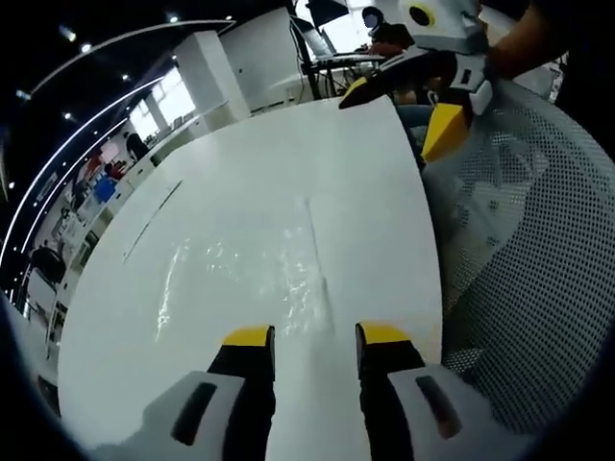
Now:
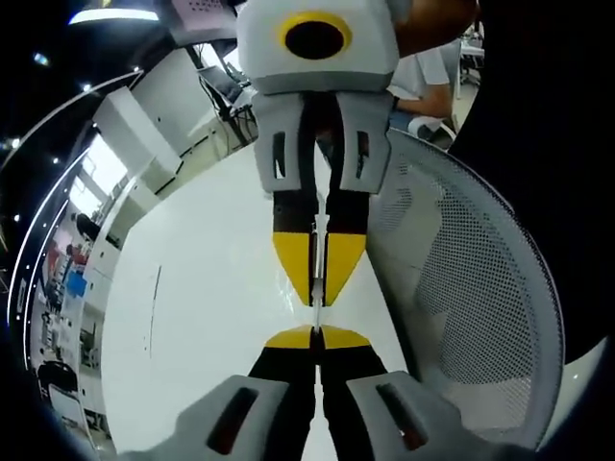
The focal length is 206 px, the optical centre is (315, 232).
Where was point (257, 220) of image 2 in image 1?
[302, 154]
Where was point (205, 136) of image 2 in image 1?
[281, 101]
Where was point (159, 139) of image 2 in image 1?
[235, 88]
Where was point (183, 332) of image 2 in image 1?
[164, 246]
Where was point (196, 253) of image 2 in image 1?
[222, 173]
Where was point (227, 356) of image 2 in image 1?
[190, 288]
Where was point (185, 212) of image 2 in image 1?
[232, 140]
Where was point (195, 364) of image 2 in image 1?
[156, 284]
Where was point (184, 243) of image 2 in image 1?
[215, 163]
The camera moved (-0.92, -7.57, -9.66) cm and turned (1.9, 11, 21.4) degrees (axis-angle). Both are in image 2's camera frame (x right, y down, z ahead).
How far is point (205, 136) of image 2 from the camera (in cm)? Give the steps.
Match in image 1: (281, 101)
Lens distortion: too large to triangulate
Depth ≈ 367.5 cm
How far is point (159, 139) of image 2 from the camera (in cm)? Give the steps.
Match in image 1: (235, 88)
Lens distortion: too large to triangulate
Depth ≈ 278.4 cm
